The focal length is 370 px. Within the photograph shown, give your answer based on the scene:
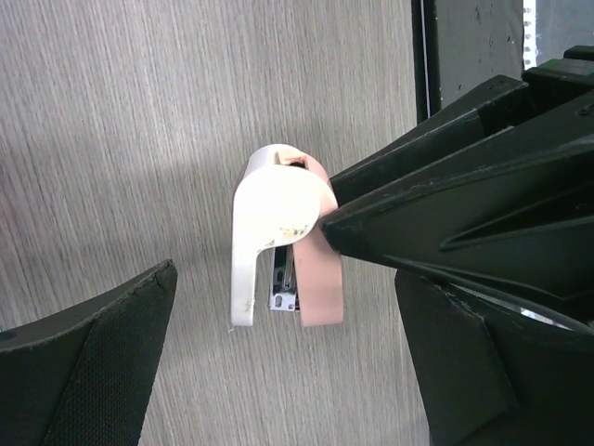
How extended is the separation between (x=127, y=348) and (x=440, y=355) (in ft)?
0.301

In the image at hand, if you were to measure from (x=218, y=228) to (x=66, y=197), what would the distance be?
8.5cm

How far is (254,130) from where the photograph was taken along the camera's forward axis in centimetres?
23.4

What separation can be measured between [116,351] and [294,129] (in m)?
0.185

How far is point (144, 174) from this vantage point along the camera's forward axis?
0.208 meters

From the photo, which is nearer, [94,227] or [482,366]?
[482,366]

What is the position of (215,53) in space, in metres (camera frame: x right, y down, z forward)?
(-0.049, -0.103, 0.217)

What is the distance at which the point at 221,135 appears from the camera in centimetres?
22.5

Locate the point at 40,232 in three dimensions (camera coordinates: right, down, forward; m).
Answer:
(-0.135, 0.004, 0.189)

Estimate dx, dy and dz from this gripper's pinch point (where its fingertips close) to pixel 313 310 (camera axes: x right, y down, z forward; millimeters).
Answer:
(9, 12, -21)

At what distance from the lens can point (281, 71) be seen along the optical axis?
237 mm

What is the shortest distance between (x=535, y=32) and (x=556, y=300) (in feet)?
1.120

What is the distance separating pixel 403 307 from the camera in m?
0.141

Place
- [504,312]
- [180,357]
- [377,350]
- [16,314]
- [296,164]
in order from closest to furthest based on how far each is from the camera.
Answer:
[504,312] < [296,164] < [16,314] < [180,357] < [377,350]

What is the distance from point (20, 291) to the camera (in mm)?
189

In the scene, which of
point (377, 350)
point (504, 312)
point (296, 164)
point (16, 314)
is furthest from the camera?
point (377, 350)

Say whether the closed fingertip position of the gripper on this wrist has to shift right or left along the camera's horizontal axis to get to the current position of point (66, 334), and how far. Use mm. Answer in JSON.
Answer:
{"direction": "left", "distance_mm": 47}

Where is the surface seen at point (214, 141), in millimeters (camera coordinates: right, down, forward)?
(-51, -51, 224)

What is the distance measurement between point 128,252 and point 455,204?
0.181 metres

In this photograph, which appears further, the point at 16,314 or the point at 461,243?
the point at 16,314

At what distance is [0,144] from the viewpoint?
177 millimetres

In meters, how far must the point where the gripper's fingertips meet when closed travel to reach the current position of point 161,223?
0.104

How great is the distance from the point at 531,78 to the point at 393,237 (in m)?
0.072

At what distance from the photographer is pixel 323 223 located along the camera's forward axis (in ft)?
0.364

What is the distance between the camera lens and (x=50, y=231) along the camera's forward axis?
19.1 centimetres

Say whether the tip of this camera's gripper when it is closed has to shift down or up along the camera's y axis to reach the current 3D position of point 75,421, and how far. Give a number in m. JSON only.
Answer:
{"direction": "down", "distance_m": 0.025}

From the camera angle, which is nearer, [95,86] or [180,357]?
[95,86]
